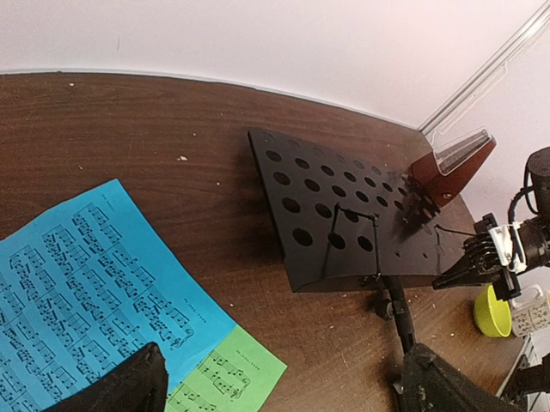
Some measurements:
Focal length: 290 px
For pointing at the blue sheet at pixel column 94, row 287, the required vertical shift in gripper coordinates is down.
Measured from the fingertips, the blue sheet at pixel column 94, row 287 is 21.3cm away.
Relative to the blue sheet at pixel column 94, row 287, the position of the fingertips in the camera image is lower.
